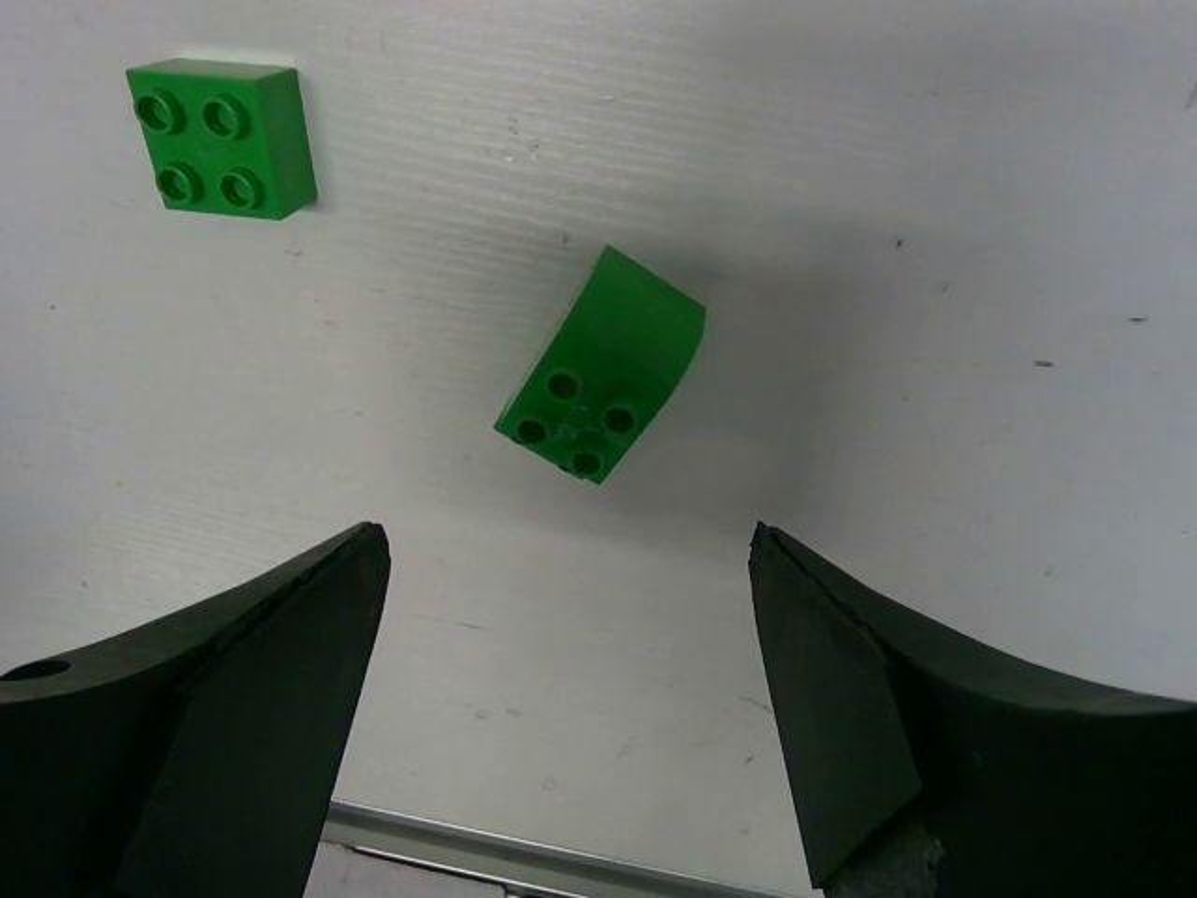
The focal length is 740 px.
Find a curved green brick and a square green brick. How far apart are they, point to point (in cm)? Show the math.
Curved green brick: at (603, 365), depth ≈ 17.5 cm
Square green brick: at (212, 141), depth ≈ 16.9 cm
Gap in the image plane ≈ 10.5 cm
Depth gap = 17.5 − 16.9 = 0.6 cm
Straight-line distance = √(gap in the image plane² + depth gap²) = √(10.5² + 0.6²) = 10.5 cm
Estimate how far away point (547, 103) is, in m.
0.170
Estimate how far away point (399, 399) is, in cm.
22.6
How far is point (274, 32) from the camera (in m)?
0.171
